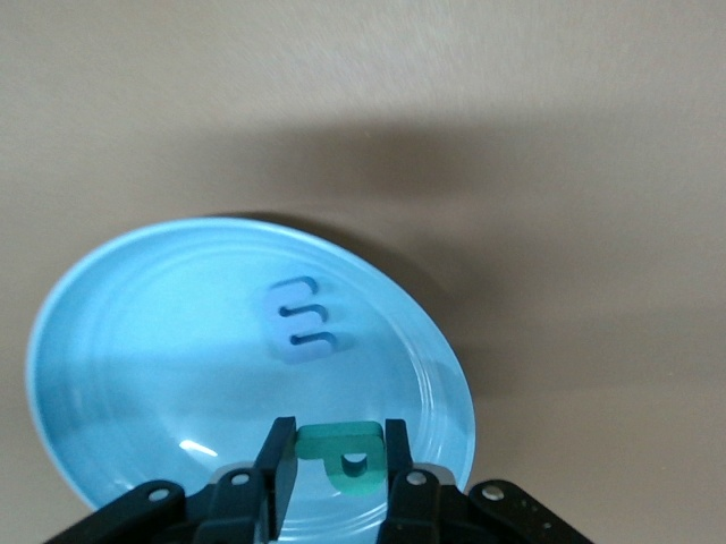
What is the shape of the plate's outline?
Round, looking oval at this angle
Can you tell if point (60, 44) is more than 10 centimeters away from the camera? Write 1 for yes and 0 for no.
1
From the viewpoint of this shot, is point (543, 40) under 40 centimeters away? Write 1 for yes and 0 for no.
1
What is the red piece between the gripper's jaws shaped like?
The piece between the jaws is green, not red, and it looks like a letter with a rounded hole.
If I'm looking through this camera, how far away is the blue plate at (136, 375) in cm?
The distance between the lens and the blue plate at (136, 375) is 20.6 centimeters.
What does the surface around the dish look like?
It is a plain, smooth beige or tan surface with soft shadows on it.
